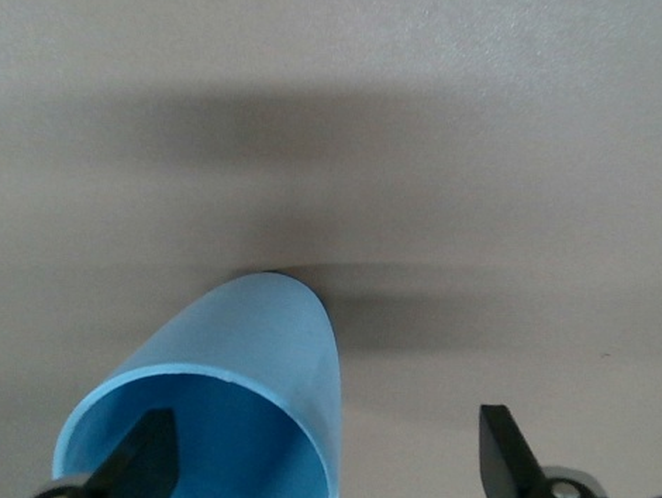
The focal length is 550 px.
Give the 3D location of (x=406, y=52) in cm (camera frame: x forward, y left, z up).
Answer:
(21.2, -3.0, 7.8)

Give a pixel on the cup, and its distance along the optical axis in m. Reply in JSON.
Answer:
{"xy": [241, 360], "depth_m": 0.151}

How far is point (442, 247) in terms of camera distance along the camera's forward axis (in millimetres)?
235

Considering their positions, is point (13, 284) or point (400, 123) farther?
point (13, 284)

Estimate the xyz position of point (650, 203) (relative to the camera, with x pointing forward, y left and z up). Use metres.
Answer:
(0.220, -0.134, 0.019)

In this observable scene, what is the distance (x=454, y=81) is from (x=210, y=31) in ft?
0.328

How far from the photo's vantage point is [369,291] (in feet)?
0.803

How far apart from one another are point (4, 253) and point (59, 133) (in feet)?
0.210

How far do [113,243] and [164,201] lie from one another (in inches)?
1.26

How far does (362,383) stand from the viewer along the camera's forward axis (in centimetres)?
25.9

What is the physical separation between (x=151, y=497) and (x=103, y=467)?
0.063 feet

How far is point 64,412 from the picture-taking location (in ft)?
0.919

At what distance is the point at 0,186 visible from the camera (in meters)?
0.247

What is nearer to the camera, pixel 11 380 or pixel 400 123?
pixel 400 123

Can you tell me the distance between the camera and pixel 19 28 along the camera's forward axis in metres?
0.225

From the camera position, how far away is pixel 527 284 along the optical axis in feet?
0.774

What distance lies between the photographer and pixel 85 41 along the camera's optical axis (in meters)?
0.224

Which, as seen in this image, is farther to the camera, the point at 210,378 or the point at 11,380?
the point at 11,380
